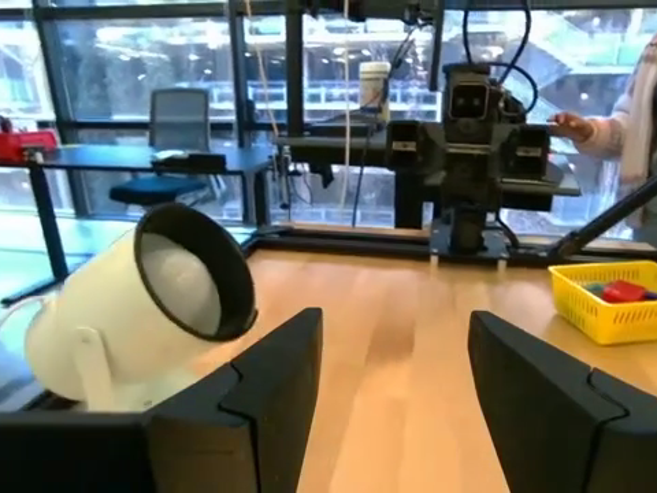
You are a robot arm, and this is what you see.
- Let me know the depth of the surface at 650,88. Reply in plain English.
- Close to 37.2 inches.
- Is it the surface at 163,200 or the surface at 423,348 that's closer to the camera? Reply in plain English.
- Looks like the surface at 423,348.
- The surface at 199,111 — depth? Reply in plain English.
- It's roughly 124.6 inches from the lens.
- What's the depth to the surface at 189,66? Reply in plain English.
- Depth: 135.3 inches.
- If I drew a straight line from the surface at 115,303 to the surface at 266,275, how long would it be? Reply in plain English.
- Around 15.7 inches.
- checking depth order, the surface at 115,303 or the surface at 266,275 nearer the camera? Reply in plain English.
- That's the surface at 115,303.
- If I drew a straight line from the surface at 199,111 to the surface at 189,66, how long would it be? Reply in plain English.
- It's about 20.7 inches.
